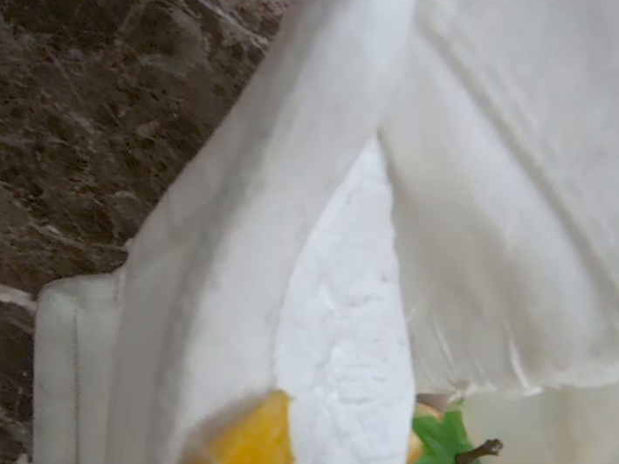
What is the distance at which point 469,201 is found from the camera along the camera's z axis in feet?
0.306

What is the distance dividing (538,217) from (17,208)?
0.209 m

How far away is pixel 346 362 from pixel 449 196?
0.097 feet

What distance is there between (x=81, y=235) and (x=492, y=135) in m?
0.198

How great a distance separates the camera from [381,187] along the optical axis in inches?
3.47

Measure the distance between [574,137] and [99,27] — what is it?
0.837 feet

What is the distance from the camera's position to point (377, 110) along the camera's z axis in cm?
7.5

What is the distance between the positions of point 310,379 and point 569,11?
2.29 inches

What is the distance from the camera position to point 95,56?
10.97 inches

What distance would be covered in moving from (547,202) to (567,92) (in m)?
0.015

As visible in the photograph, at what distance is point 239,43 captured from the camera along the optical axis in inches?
12.77

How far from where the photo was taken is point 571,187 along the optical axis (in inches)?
3.25

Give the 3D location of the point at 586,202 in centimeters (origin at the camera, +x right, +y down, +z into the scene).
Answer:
(3.8, -0.3, 8.2)

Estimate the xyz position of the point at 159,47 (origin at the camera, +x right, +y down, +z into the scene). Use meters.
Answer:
(-0.073, -0.080, 0.299)

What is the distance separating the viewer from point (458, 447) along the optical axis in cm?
19.6

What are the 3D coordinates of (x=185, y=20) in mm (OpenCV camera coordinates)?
(-62, -95, 312)

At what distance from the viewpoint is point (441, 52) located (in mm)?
81

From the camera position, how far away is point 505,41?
0.077 m
